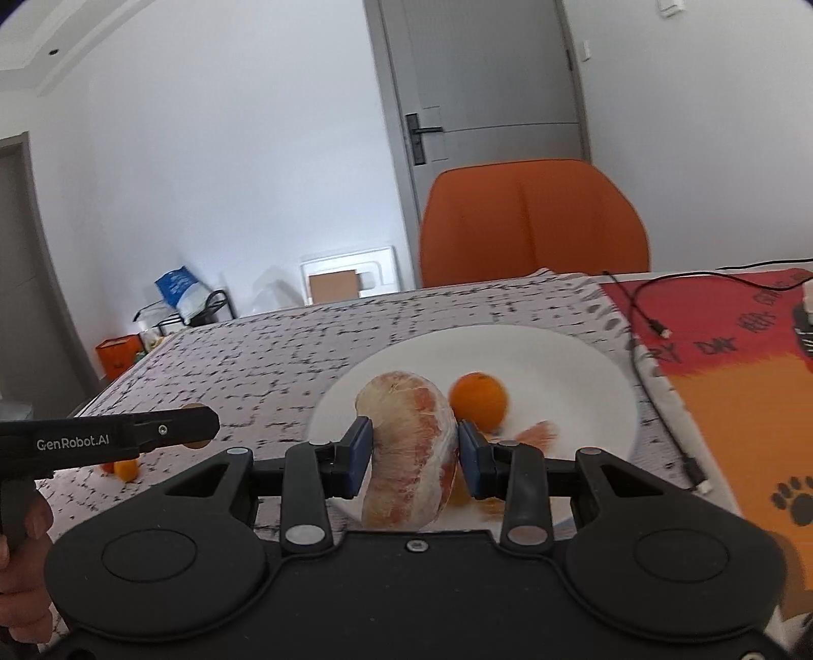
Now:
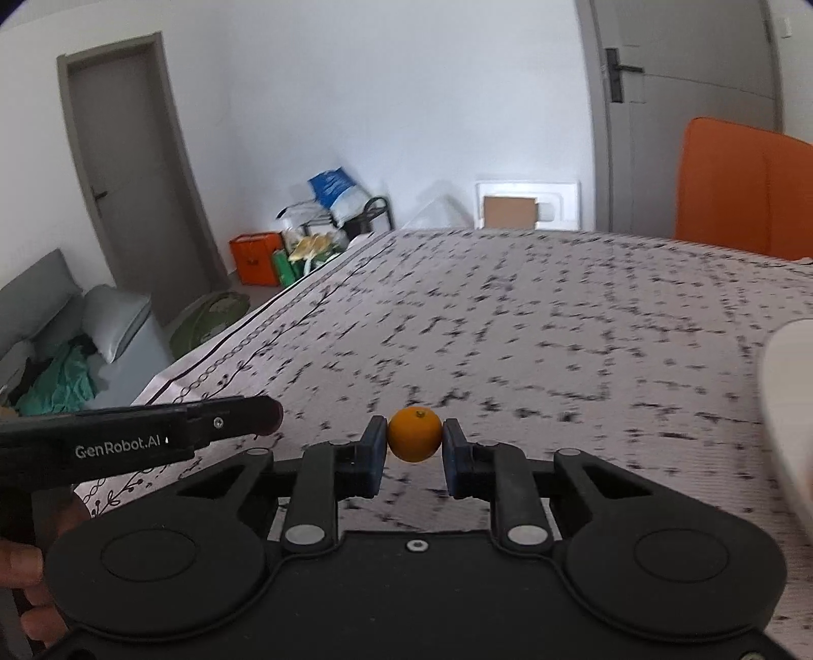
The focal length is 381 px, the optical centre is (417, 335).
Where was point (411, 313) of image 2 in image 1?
[170, 390]
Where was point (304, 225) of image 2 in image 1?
[158, 325]
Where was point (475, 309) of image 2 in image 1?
[206, 381]
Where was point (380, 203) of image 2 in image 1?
[220, 297]
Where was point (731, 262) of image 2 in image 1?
[433, 298]
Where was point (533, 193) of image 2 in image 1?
[352, 265]
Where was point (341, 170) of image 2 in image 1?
[184, 269]
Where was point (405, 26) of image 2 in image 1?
[230, 122]
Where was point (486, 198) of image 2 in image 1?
[311, 277]
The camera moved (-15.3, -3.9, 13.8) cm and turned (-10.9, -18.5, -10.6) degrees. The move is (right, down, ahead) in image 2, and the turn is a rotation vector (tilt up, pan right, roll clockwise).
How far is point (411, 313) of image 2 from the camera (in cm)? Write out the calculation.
Same point in image 1: (170, 390)
Lens distortion: too large to triangulate
Depth by eye ≈ 31.6 cm
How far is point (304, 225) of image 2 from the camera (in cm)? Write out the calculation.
Same point in image 1: (158, 325)
Lens distortion: too large to triangulate
Depth by eye ≈ 195.6 cm
